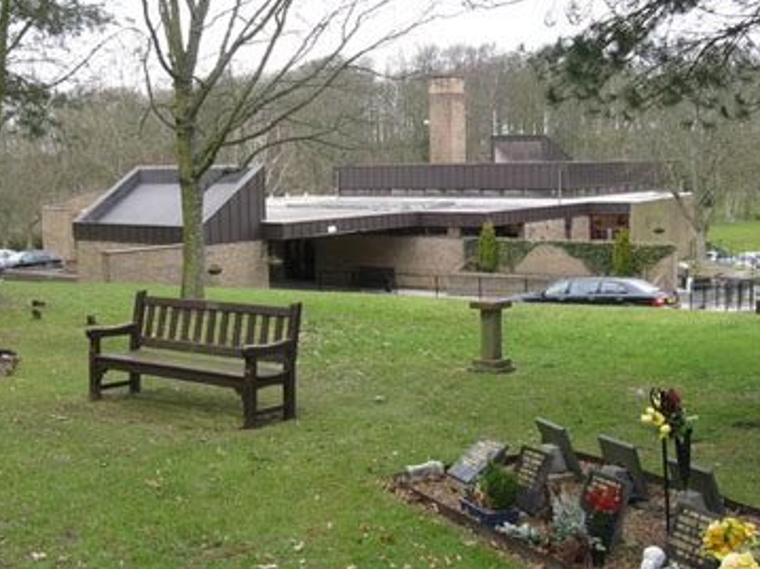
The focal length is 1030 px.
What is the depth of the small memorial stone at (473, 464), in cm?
656.4
